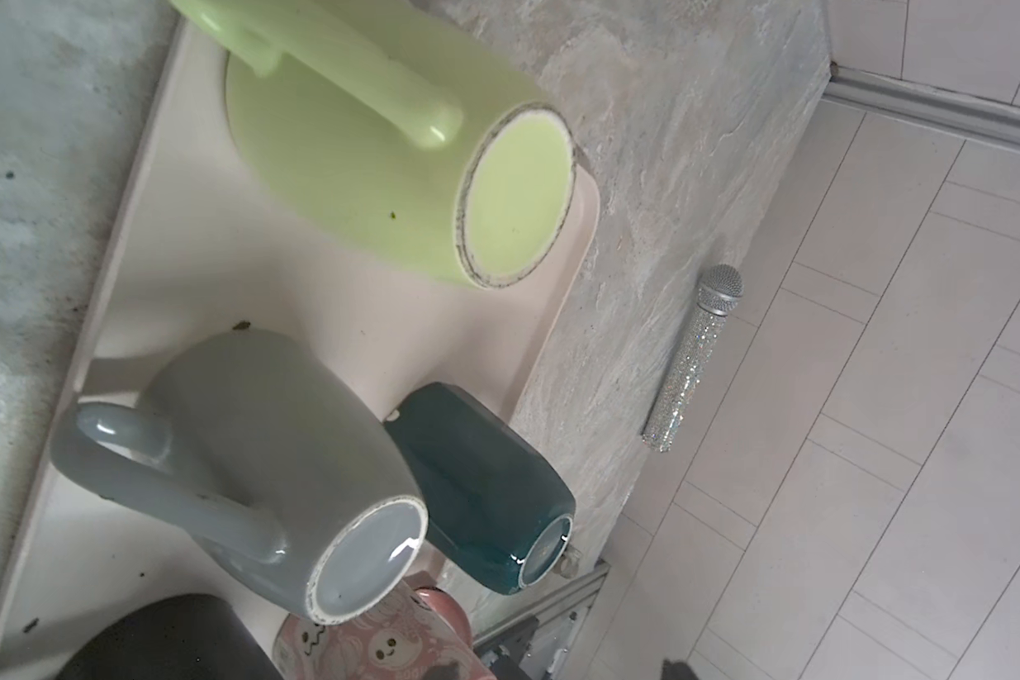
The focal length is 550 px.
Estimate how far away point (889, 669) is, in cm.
70.8
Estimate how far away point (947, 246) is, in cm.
69.2
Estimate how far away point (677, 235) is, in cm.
54.7
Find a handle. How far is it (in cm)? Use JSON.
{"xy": [243, 6], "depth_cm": 14.2}
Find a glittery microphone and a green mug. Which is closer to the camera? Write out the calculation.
Glittery microphone: pixel (722, 278), depth ≈ 62.2 cm
Green mug: pixel (397, 133), depth ≈ 15.6 cm
Comparison: 15.6 < 62.2
Closer to the camera: green mug
